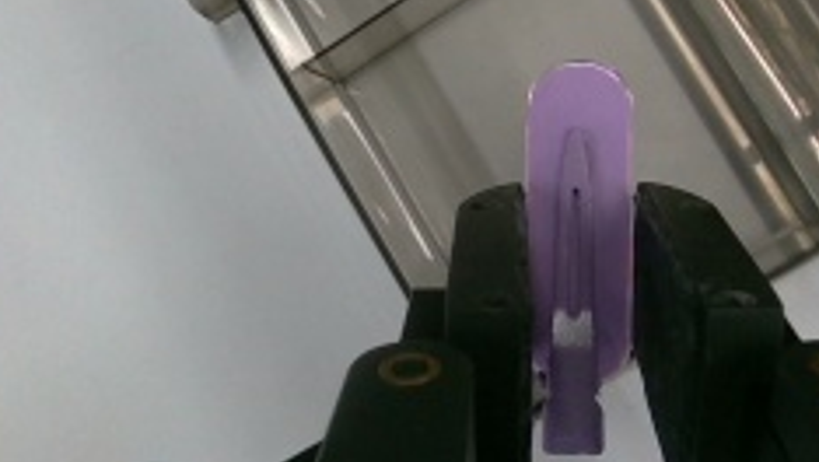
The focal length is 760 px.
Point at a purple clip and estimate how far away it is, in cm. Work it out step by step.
Pixel: (582, 166)
Edges: (581, 64), (581, 453)
Size in the image = 453 − 64 = 389 px
Actual size ≈ 4.5 cm
Depth = focal length × actual size / size in the image = 760 × 4.5 / 389 = 8.8 cm
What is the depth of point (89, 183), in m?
0.161
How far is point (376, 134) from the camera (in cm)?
15.3
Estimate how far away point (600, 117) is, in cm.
8.6
